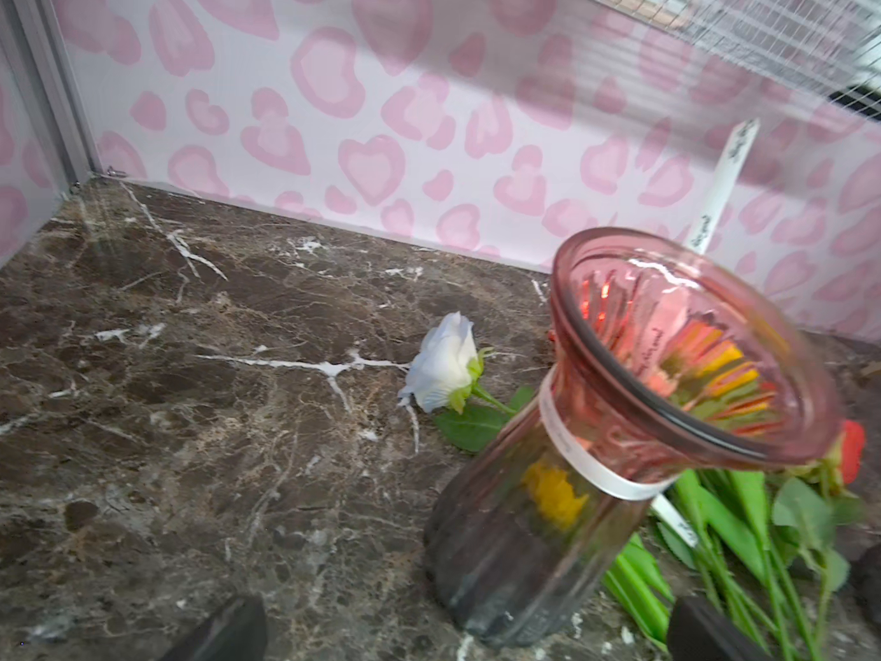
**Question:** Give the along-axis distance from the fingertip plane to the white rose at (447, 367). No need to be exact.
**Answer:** Counting only the direction the gripper points, the white rose at (447, 367) is ahead of the jaw tips by 22 centimeters.

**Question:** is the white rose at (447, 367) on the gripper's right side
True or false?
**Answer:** false

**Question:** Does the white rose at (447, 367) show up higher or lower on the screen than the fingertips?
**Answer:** The white rose at (447, 367) is higher in the photo.

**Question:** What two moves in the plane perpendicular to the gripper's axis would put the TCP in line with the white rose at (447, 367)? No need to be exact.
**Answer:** The alignment correction needed for the white rose at (447, 367) in the gripper frame is 1 centimeter left and 5 centimeters down.

